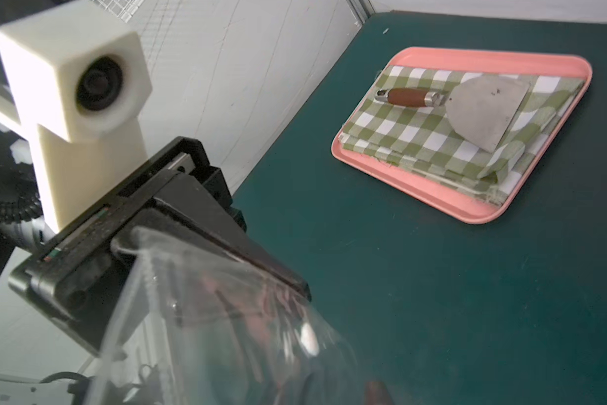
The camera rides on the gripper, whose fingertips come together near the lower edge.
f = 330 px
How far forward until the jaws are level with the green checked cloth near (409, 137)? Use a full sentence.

Along the tool axis, the green checked cloth sits beyond the tool tip by 421 mm.

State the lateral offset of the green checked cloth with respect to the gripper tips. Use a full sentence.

The side offset from the fingertips to the green checked cloth works out to 133 mm to the right.

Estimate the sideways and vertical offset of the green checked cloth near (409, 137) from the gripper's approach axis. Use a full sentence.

The sideways and vertical offset from the gripper's axis to the green checked cloth near (409, 137) is 133 mm to the right and 37 mm down.

